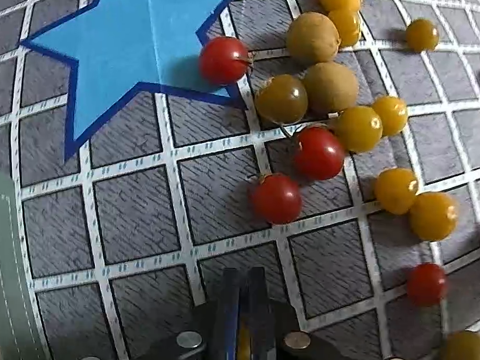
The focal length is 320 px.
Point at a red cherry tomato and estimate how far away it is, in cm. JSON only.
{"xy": [277, 199], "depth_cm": 12.0}
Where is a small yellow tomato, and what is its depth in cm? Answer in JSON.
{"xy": [395, 187], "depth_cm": 12.7}
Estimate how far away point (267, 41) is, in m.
0.149
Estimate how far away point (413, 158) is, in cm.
14.5
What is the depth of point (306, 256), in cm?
13.2
